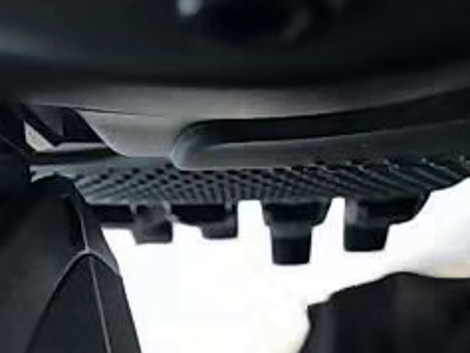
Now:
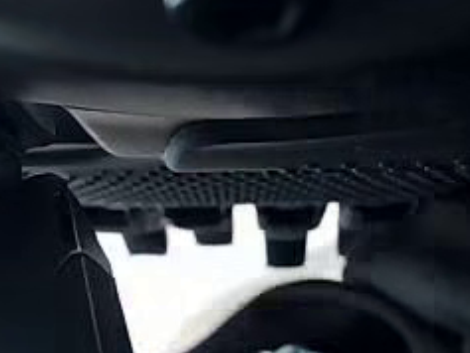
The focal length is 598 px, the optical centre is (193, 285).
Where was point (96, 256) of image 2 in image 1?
on the gripper
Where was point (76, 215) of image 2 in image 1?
on the gripper
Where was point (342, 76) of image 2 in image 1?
on the gripper
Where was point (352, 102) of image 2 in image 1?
on the gripper
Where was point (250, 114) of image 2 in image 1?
on the gripper
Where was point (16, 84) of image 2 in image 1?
on the gripper
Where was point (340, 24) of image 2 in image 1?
on the gripper
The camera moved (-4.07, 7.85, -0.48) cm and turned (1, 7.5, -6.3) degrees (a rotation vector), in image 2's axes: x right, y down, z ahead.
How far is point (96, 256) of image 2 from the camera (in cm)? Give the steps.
Match in image 1: it moves with the camera, so can't triangulate
Depth by eye ~ 7.3 cm
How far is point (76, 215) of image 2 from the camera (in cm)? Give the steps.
Match in image 1: it moves with the camera, so can't triangulate
Depth by eye ~ 7.1 cm
